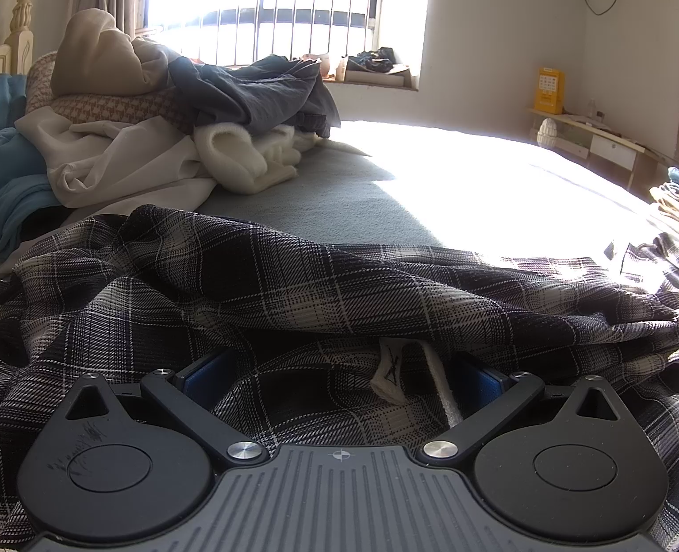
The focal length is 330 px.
What's the depth to point (215,264)? About 0.143 m.
Along the viewing direction, how far away is point (112,312)? The depth is 0.127 m.
i need the depth for point (141,95) Around 0.293 m.
Depth of point (518,440) from the viewer? That's 0.058 m.
Please report the distance between the lens and point (363,399). Maybe 0.121 m.
More than 0.05 m between the camera and point (281,309)? (yes/no) Yes
is point (537,238) further away than 0.49 m from cam
(yes/no) No
how far apart point (537,238) and point (518,440) My estimate is 0.263 m.
